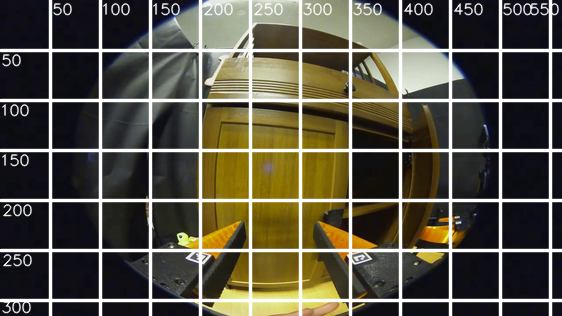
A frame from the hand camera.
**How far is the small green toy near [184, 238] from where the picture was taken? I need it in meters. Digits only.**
0.269

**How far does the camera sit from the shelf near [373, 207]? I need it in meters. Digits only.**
0.251

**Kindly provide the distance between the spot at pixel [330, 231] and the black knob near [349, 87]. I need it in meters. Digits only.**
0.289

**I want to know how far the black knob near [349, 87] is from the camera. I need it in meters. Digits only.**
0.226

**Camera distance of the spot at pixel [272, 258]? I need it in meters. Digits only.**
0.210

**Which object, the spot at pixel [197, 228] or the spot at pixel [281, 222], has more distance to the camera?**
spot at pixel [197, 228]

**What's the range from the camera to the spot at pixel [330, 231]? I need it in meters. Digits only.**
0.121

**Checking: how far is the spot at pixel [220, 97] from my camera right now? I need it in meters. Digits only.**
0.203

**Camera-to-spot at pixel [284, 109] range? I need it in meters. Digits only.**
0.230

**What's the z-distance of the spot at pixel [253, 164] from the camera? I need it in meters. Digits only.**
0.213

